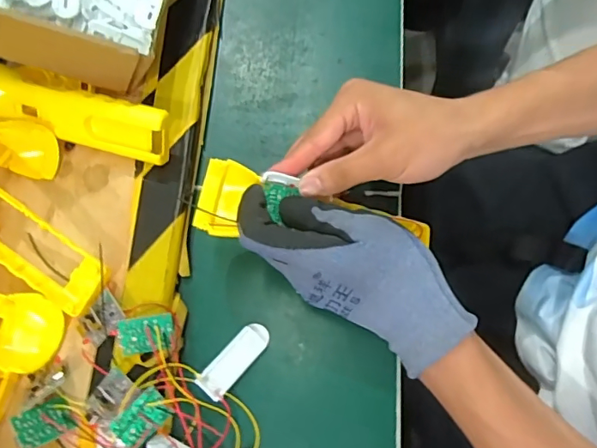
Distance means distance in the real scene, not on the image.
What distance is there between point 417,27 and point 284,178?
89.2 centimetres

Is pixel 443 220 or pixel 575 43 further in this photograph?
pixel 575 43

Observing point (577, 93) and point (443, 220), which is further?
point (443, 220)

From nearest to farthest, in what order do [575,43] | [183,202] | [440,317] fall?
[440,317], [183,202], [575,43]

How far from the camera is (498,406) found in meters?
0.293

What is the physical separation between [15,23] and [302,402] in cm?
31.9

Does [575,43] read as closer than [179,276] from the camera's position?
No

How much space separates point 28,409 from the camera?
327 mm

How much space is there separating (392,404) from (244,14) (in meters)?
0.344

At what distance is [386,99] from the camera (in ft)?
1.048

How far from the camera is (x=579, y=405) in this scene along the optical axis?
370 mm

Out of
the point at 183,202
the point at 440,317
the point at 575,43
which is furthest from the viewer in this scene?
the point at 575,43

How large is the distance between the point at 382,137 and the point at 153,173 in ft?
0.587

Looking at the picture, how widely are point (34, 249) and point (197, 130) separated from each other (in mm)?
155

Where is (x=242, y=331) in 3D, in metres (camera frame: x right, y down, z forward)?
(-0.040, 0.077, 0.352)

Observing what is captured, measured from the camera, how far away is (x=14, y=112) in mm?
383

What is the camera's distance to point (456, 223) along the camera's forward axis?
529 mm

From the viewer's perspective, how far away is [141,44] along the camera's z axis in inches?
15.04

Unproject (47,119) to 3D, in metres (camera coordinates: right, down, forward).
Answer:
(-0.195, -0.081, 0.382)

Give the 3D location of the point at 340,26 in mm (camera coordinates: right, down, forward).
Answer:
(36, -169, 425)

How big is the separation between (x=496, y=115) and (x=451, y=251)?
0.763 feet

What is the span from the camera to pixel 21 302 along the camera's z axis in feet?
1.139

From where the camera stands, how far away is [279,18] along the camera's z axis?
434 mm
